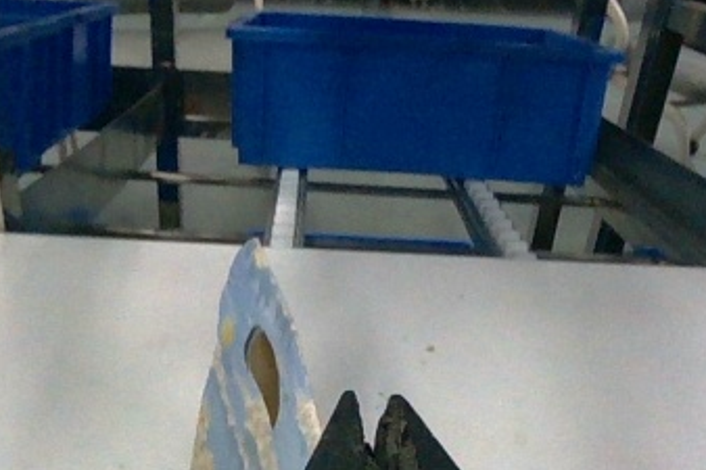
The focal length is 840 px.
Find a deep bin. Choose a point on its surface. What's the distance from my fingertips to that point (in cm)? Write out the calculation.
Where the fingertips would meet: pixel (374, 417), depth ≈ 10.1 cm
Deep bin: pixel (458, 101), depth ≈ 100.1 cm
Ahead = object depth - fingertip depth = 100.1 - 10.1 = 90.0 cm
Right of the fingertips ≈ 18.0 cm
Down from the fingertips ≈ -17.4 cm
Total distance = sqrt(ahead^2 + right^2 + down^2) = sqrt(90.0^2 + 18.0^2 + (-17.4)^2) = 93.4 cm
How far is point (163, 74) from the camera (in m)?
1.285
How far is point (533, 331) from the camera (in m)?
0.570
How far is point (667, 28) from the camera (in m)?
1.168
